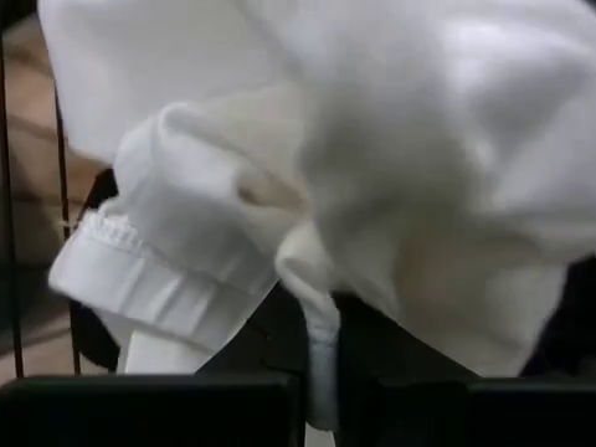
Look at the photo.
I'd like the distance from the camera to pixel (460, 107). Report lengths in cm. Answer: 9.3 cm.
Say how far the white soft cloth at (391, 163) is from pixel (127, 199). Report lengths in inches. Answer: 2.8 in.
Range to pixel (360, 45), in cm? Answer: 9.2 cm.
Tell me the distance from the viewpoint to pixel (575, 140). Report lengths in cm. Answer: 10.3 cm.
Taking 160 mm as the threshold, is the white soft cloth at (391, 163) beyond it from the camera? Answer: No.
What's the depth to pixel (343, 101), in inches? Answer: 3.6 in.
